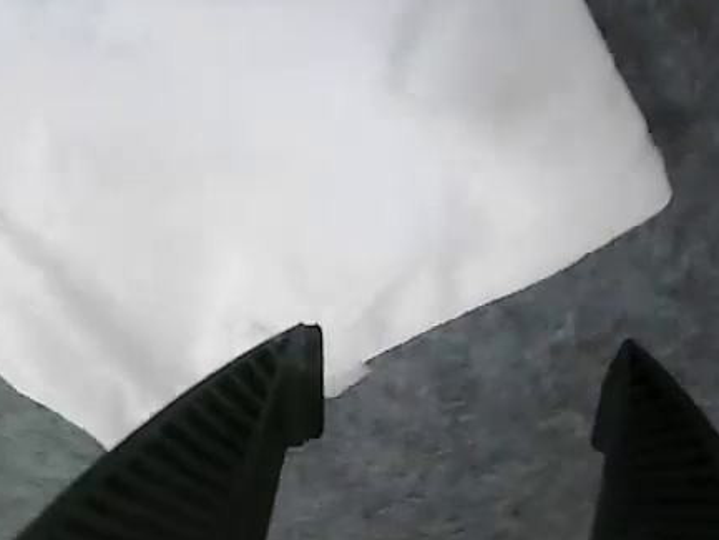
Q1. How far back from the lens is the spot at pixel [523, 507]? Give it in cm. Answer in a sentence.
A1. The distance between the lens and the spot at pixel [523, 507] is 24.4 centimeters.

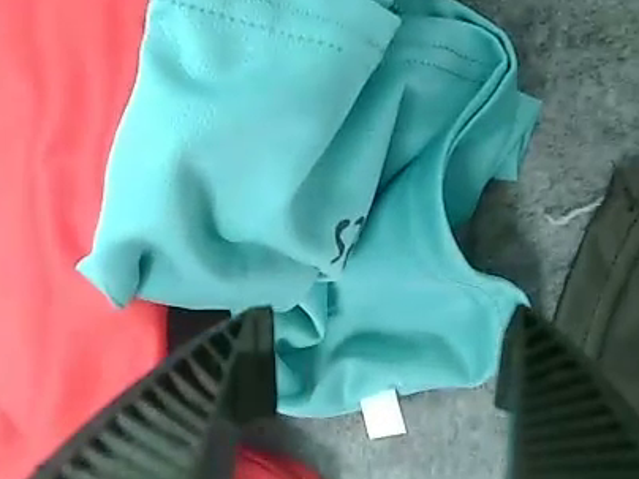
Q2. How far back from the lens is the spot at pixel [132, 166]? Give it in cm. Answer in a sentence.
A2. The distance between the lens and the spot at pixel [132, 166] is 16.0 centimeters.

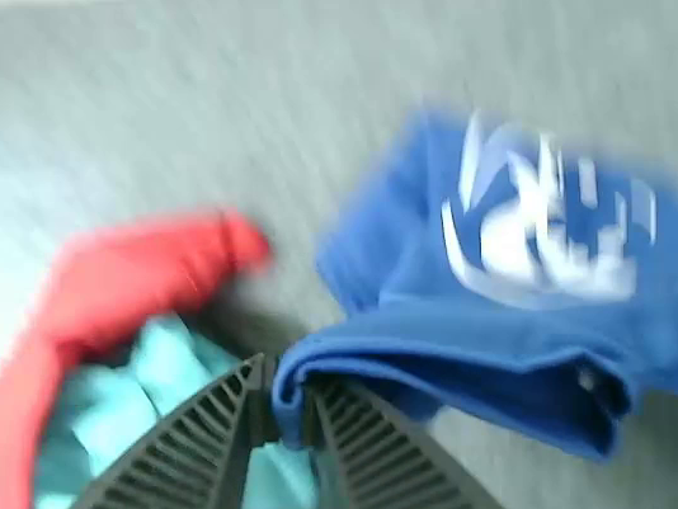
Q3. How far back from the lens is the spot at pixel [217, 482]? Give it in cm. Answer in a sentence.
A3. The distance between the lens and the spot at pixel [217, 482] is 8.9 centimeters.

